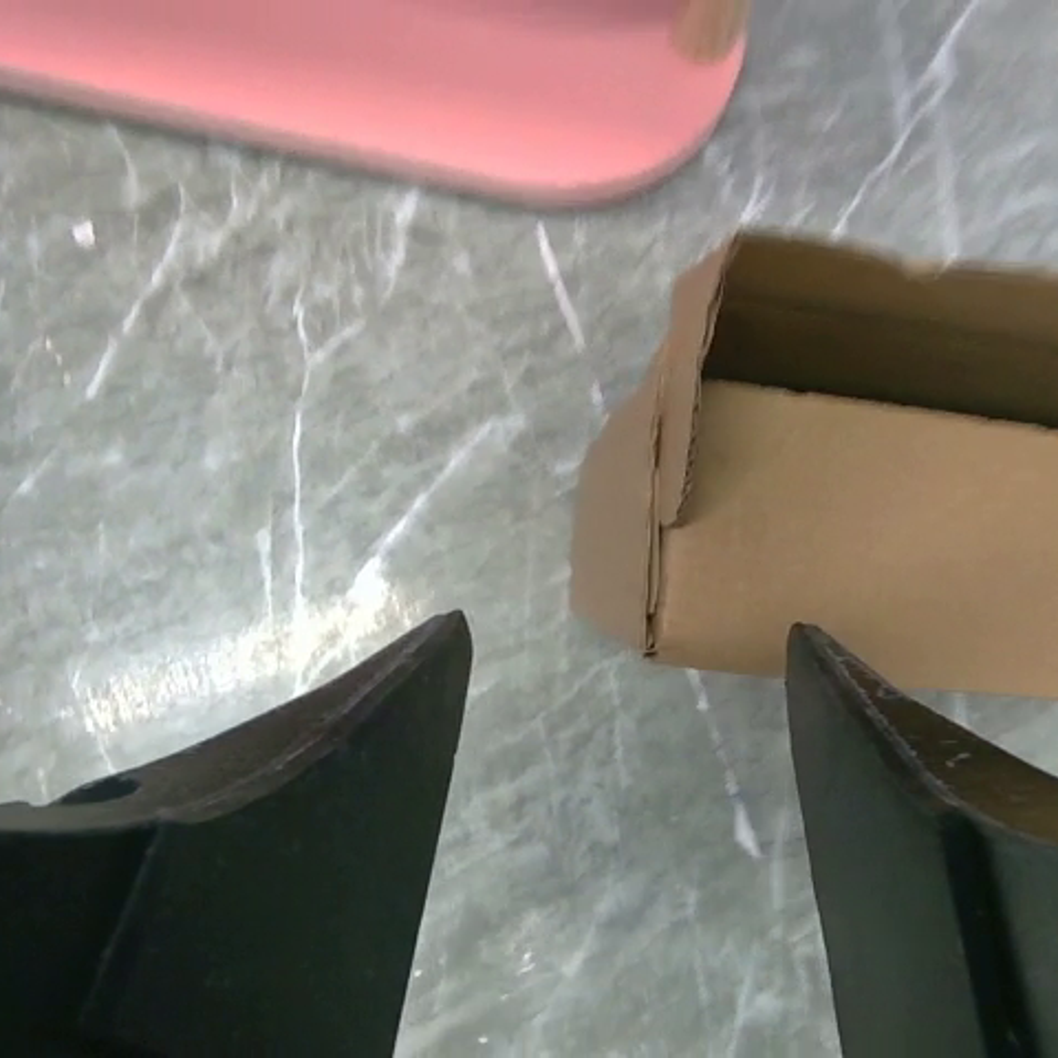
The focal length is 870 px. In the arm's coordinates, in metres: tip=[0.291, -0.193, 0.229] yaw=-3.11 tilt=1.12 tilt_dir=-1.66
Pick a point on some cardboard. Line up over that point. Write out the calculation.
Cardboard: at (1028, 483)
Where the gripper would land: (531, 691)
Error right in the image ≈ 0.096 m
Error up in the image ≈ 0.040 m
Image right, in the arm's axes = (cos(yaw), sin(yaw)) = (cos(-3.11), sin(-3.11)) = (-1.000, -0.032)
Image up, in the arm's axes = (-sin(yaw), cos(yaw)) = (0.032, -1.000)
Move = error right × image right + error up × image up = 0.096 × (-1.000, -0.032) + 0.040 × (0.032, -1.000) = (-0.095, -0.043) m
Target = tip + move = (0.291, -0.193) + (-0.095, -0.043) = (0.196, -0.236) m
Distance to move = √((-0.095)² + (-0.043)²) = 0.104 m
Lined up already (within 0.02 m)? 0.104 ≥ 0.02, so no
